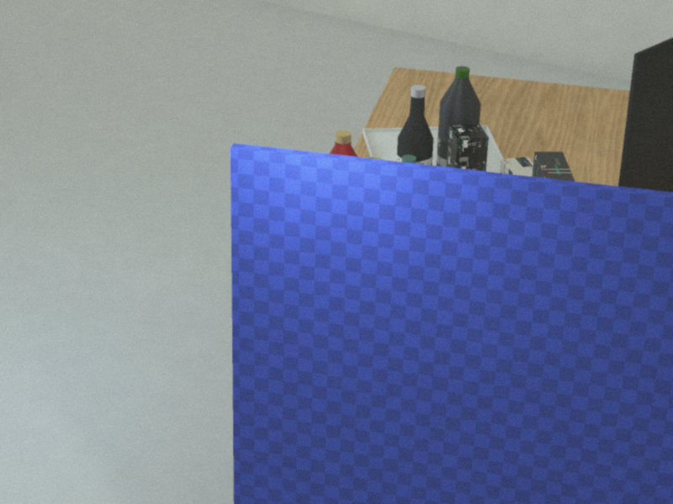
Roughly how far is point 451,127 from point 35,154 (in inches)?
89.85

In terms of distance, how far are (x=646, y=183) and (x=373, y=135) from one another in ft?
2.54

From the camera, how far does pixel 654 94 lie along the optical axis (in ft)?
10.09

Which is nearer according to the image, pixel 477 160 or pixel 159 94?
pixel 477 160

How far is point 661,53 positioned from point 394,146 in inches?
31.87

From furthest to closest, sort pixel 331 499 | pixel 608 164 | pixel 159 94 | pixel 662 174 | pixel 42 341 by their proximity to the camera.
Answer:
pixel 159 94 → pixel 42 341 → pixel 608 164 → pixel 662 174 → pixel 331 499

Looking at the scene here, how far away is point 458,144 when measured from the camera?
3.22 metres

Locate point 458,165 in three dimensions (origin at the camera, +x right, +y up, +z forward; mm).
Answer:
(255, 181, 3249)

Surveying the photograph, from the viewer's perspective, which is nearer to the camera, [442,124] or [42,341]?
[442,124]

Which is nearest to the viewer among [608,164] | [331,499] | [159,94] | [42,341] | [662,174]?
[331,499]

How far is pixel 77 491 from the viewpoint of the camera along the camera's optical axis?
3570 millimetres

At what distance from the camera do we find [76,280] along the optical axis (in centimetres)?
443.7

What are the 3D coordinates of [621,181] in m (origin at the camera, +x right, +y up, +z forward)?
(0.571, 0.142, 3.103)

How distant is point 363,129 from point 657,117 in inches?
32.90

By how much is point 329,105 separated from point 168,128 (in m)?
0.61

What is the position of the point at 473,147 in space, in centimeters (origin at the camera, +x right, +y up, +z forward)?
(28.6, 21.9, 323.5)

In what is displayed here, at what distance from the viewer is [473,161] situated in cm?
325.1

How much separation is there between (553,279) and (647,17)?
343.1 cm

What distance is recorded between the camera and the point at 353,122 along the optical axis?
547.8cm

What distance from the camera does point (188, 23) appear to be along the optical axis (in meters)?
6.32

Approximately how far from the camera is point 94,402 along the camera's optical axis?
12.767ft

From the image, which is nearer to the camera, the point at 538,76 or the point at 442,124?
the point at 442,124

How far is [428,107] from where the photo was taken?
3.88m
